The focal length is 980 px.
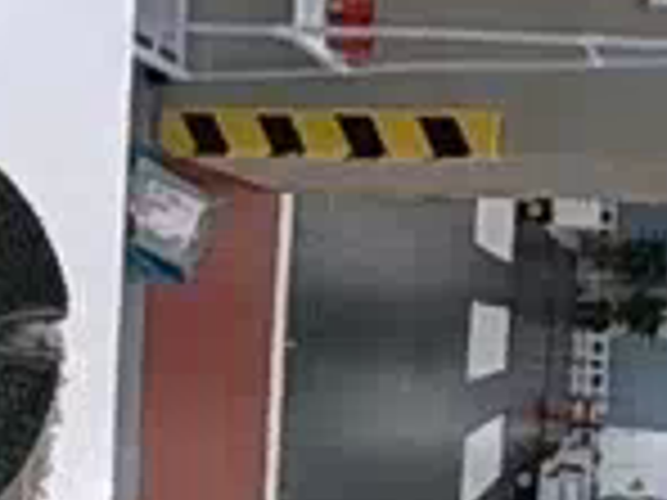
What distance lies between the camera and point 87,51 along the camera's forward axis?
1.903 ft

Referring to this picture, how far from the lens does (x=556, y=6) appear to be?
2059 millimetres

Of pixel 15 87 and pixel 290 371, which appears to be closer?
pixel 15 87

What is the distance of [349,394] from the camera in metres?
3.98

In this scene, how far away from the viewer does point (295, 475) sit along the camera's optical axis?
3.43 metres

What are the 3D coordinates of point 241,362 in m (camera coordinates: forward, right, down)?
(2.917, -0.271, 0.339)

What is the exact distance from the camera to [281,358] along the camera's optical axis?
324.0cm

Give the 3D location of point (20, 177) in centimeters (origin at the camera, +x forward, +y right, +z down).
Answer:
(52.2, -16.2, -3.7)

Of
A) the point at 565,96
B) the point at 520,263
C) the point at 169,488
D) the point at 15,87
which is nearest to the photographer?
the point at 15,87

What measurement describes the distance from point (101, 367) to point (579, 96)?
160.9cm

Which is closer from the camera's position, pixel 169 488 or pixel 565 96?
pixel 565 96

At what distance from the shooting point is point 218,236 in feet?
8.97

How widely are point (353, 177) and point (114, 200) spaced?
2.04 meters

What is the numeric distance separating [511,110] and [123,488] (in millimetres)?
1230

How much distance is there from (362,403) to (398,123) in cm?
223.8

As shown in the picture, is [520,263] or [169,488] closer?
[169,488]

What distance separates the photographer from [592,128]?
201.8 cm

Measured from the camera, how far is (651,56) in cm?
193.1

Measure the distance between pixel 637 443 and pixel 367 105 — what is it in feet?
41.80

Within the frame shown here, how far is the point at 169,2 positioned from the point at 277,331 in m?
1.25

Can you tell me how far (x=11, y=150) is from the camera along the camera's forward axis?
20.41 inches

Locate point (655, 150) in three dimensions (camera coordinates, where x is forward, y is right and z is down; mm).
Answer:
(1993, 663, -203)

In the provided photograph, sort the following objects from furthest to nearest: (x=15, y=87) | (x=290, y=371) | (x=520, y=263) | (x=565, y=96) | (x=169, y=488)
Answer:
(x=520, y=263), (x=290, y=371), (x=169, y=488), (x=565, y=96), (x=15, y=87)
